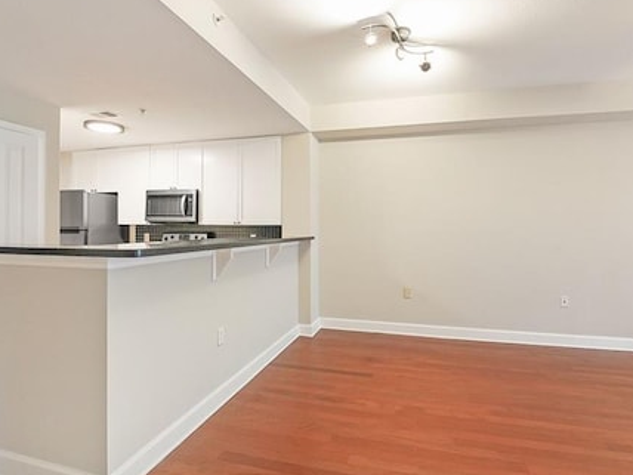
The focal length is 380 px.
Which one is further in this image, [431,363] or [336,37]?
[431,363]

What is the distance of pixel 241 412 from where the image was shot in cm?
251

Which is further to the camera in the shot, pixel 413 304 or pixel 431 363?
pixel 413 304

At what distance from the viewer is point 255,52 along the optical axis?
9.36 ft

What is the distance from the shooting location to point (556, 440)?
84.4 inches

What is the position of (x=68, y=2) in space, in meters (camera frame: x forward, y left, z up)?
(1.85, 1.16, 1.10)

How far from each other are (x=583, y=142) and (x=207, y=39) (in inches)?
146

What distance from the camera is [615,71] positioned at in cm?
330

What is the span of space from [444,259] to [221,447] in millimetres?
3062

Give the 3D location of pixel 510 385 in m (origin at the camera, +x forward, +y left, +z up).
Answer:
(2.93, -1.52, -1.16)

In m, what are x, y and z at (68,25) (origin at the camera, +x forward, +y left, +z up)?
(2.06, 1.30, 1.11)

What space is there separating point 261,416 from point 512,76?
3.48 m

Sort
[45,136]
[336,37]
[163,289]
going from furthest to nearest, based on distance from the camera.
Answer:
1. [45,136]
2. [336,37]
3. [163,289]

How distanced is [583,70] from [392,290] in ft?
9.00

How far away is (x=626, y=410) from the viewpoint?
8.17ft

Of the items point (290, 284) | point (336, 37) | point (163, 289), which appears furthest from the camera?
point (290, 284)

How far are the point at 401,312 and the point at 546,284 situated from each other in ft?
5.06

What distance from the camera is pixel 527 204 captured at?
13.1ft

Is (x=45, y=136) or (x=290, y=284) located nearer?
(x=45, y=136)

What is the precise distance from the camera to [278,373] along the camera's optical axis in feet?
10.5

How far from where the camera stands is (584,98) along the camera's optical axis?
3537 millimetres

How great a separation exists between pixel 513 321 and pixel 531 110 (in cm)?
217

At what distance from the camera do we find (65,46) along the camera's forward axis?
2293 mm
